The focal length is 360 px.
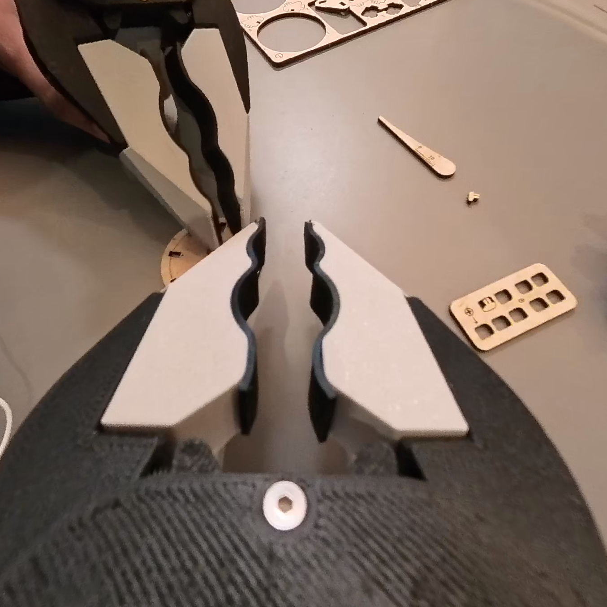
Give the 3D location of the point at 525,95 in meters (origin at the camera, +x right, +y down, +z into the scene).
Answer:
(0.144, -0.137, 0.225)

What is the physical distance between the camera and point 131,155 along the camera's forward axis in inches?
5.53

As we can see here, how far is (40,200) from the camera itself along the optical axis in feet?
0.668

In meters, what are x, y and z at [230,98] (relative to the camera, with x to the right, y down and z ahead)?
(-0.035, -0.099, 0.160)

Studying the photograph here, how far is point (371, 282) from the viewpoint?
10.0 cm

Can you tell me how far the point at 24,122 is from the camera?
0.229 m

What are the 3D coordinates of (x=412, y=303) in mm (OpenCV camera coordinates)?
(28, -1, 95)

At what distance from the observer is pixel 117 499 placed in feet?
0.175

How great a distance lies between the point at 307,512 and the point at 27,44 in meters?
0.175

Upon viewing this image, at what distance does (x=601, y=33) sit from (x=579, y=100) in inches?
3.07

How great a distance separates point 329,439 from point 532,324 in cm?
10.4

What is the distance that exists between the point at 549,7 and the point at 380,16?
130 mm

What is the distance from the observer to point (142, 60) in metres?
0.136

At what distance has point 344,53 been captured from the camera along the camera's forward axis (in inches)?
9.64

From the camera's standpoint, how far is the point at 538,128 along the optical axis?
215 mm

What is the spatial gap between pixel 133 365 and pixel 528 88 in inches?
11.19

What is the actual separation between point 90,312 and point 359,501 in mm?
171

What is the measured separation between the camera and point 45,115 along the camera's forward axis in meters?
0.231
